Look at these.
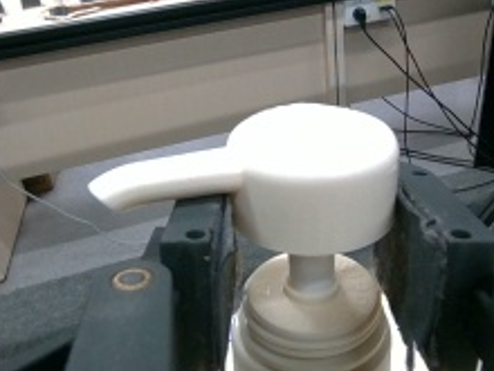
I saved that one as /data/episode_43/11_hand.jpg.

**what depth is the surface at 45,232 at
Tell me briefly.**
Approximately 1.78 m.

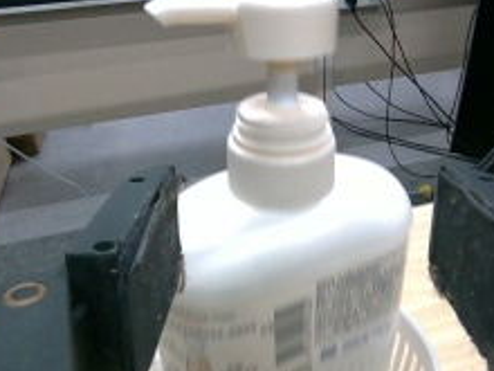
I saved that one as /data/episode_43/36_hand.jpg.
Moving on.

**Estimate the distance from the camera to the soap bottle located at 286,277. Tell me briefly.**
That's 0.15 m.

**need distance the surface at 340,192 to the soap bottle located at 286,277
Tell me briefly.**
roughly 0.03 m

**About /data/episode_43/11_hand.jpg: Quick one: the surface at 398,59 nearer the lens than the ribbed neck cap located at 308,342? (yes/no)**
no

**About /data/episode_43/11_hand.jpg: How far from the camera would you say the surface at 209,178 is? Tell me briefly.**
It's about 0.08 m away.

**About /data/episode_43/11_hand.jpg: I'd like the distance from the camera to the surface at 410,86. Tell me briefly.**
Looks like 1.66 m.

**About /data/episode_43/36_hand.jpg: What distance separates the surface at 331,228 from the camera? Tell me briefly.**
0.15 m or so.

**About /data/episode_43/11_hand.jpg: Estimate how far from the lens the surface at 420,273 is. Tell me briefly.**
0.08 m or so.

